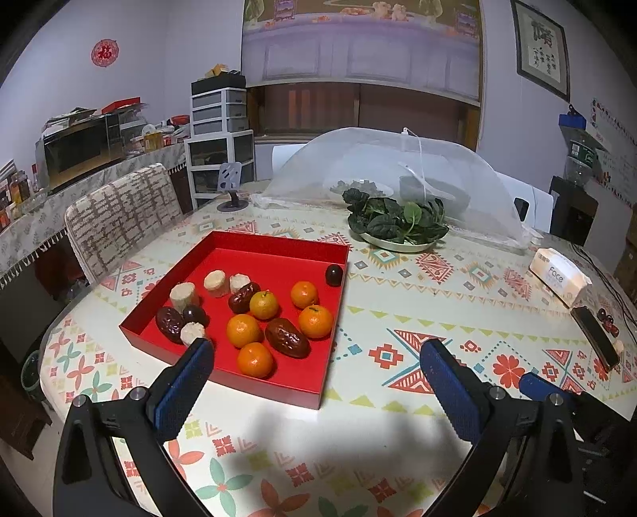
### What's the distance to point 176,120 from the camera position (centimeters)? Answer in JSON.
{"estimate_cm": 139.6}

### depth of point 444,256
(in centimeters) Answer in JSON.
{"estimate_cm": 41.3}

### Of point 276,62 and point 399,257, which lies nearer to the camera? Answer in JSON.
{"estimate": "point 399,257"}

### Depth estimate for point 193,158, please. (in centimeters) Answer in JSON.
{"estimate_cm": 138.3}

